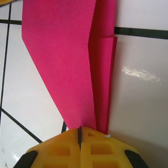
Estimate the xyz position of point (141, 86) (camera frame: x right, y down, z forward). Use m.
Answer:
(0.030, 0.001, 0.073)

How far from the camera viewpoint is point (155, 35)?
0.069m

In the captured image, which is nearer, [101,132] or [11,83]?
[101,132]

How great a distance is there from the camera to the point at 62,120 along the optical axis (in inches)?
4.16

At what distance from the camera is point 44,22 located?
0.338ft

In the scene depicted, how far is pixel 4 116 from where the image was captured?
157 millimetres

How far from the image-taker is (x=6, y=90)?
0.152m

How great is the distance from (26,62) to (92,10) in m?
0.081

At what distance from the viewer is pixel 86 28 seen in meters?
0.081

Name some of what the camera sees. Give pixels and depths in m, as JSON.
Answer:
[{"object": "paper", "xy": [67, 63], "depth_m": 0.093}]

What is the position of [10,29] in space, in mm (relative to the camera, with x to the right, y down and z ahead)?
(-77, -57, 141)

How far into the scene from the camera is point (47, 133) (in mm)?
116

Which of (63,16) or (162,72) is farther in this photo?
(63,16)

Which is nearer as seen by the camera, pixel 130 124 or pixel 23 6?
pixel 130 124

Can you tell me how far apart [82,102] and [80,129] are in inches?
0.66

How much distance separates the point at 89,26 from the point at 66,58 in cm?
2.6

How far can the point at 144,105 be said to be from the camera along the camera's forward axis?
0.239 ft

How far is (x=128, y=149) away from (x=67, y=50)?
0.221 ft
